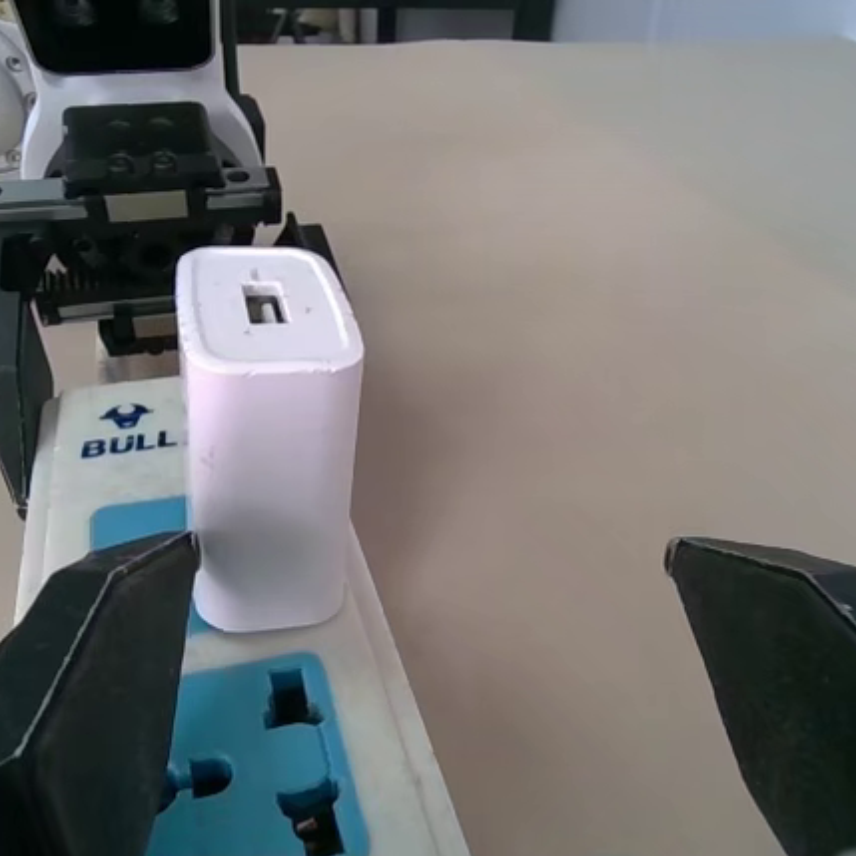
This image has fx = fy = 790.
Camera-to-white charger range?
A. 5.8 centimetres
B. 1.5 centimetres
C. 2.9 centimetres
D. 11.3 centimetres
D.
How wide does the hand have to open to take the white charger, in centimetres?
2.4 centimetres
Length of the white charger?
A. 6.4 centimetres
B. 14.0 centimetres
A.
